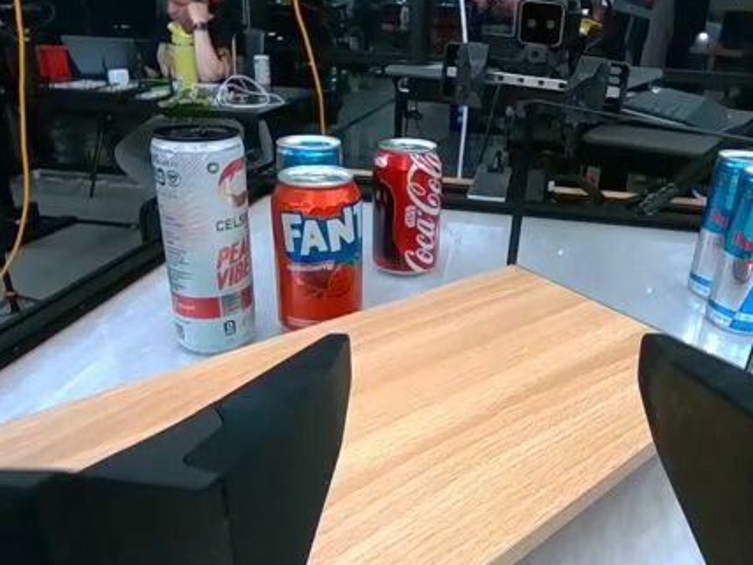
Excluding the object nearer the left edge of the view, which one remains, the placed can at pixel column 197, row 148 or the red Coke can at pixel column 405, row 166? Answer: the red Coke can
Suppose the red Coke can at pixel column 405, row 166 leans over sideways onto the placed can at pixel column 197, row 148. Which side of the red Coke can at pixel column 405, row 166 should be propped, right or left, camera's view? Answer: left
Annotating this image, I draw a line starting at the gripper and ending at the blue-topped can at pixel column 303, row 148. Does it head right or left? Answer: left
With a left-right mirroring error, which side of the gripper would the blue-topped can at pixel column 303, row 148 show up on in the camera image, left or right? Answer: right
